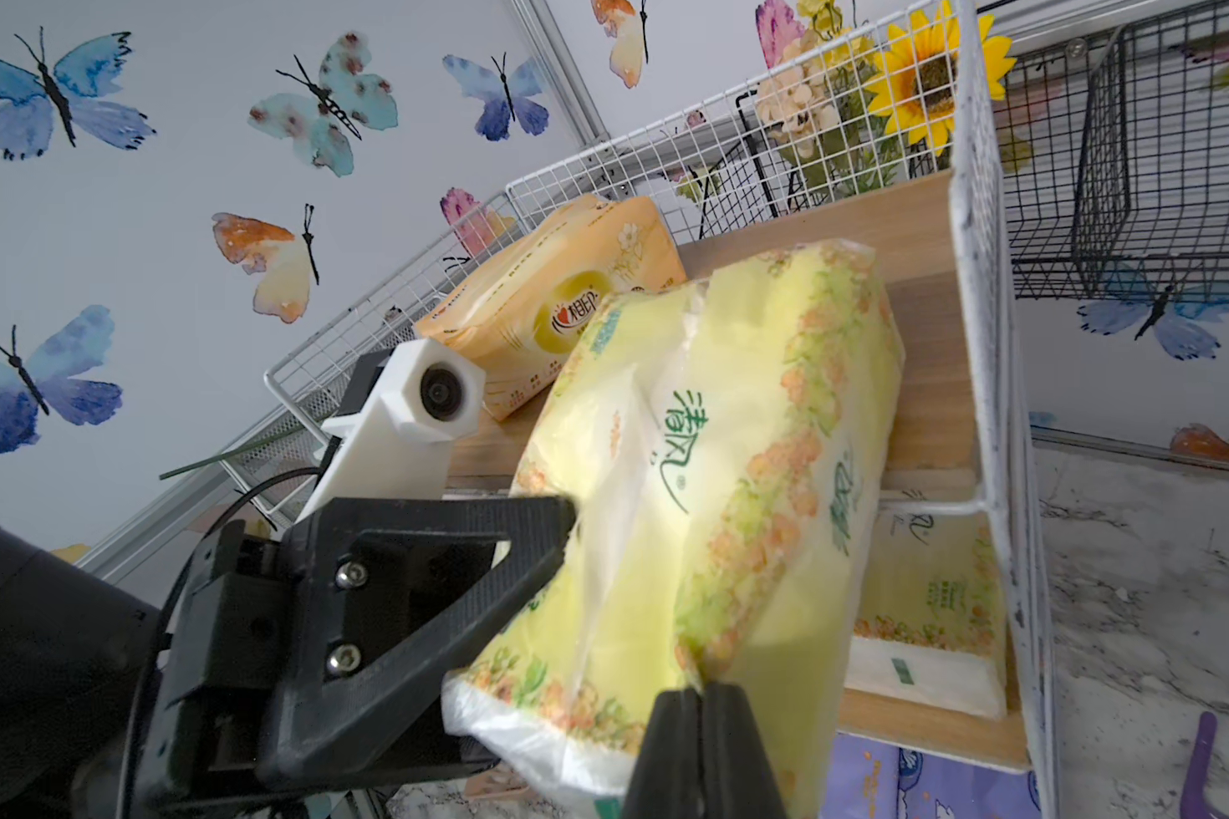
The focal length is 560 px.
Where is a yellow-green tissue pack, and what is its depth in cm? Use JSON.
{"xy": [729, 474], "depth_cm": 11.7}
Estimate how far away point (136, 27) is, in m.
0.500
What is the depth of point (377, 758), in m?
0.125
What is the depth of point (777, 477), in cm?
11.5
